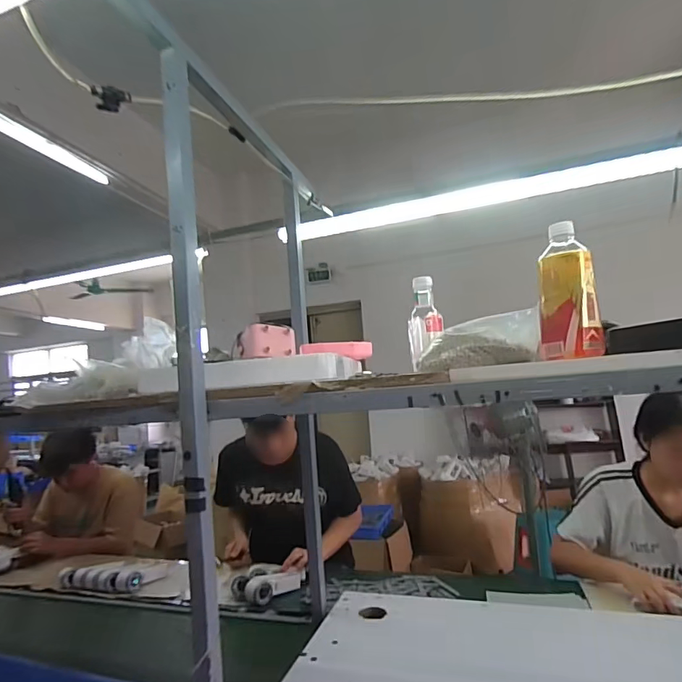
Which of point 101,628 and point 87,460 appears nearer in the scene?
point 101,628

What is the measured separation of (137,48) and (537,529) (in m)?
1.841

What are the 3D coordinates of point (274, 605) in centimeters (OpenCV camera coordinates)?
(-17.0, 68.0, 110.3)

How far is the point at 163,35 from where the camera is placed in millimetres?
737

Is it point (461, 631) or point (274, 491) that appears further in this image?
point (274, 491)

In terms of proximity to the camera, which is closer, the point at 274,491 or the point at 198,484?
the point at 198,484

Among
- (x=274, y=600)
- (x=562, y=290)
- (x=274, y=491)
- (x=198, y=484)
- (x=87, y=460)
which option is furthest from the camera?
(x=87, y=460)

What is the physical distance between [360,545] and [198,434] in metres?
1.735

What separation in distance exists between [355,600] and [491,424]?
37.67 inches

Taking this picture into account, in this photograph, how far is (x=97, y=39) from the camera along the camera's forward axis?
2.258ft

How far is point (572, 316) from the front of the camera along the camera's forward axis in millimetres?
577

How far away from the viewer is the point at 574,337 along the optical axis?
0.573m

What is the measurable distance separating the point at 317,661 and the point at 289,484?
2.358ft

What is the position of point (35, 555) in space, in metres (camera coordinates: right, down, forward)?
(-1.164, 0.823, 1.653)

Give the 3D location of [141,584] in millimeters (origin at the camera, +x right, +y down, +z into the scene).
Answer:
(-604, 743, 1310)

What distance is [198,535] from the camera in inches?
25.25

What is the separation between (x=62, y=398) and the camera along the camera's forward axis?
87.9 cm

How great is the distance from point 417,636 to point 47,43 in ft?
3.766

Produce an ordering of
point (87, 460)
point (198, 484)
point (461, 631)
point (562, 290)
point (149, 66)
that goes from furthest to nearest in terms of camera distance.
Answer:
point (87, 460)
point (461, 631)
point (149, 66)
point (198, 484)
point (562, 290)

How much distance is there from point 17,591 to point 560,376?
1637 mm

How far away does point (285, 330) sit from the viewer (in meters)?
0.811

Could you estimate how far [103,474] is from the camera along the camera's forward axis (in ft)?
6.071

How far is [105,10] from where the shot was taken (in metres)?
0.673
